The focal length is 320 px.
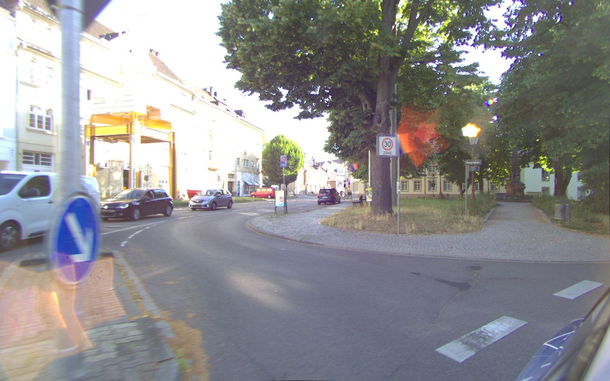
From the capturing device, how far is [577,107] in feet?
36.1

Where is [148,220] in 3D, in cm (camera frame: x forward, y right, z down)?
(1401, -678, 143)

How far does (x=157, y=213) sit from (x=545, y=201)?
23983 mm

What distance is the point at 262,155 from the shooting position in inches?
2484

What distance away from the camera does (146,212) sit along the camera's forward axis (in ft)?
49.9

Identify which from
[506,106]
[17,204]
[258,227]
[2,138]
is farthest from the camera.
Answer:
[2,138]

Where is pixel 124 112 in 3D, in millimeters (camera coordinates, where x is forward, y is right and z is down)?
(26100, -14607, -5939)

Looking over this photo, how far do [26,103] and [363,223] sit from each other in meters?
28.0

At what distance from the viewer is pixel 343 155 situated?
81.2 feet

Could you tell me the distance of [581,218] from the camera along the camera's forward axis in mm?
12264

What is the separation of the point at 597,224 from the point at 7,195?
18087mm

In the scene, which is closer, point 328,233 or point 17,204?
point 17,204

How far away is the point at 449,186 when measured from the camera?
58181 mm

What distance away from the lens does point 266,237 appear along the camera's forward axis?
380 inches

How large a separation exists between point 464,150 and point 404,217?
120ft

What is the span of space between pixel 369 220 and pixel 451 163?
33131mm

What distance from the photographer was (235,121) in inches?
2291

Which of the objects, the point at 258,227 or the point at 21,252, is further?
the point at 258,227

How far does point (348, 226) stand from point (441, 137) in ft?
137

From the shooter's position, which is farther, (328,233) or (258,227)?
(258,227)

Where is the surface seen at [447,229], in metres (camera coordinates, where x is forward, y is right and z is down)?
(10.01, 4.65, 1.29)

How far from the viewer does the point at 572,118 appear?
12.4 m

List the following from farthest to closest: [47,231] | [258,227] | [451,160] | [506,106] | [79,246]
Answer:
[451,160]
[506,106]
[258,227]
[47,231]
[79,246]
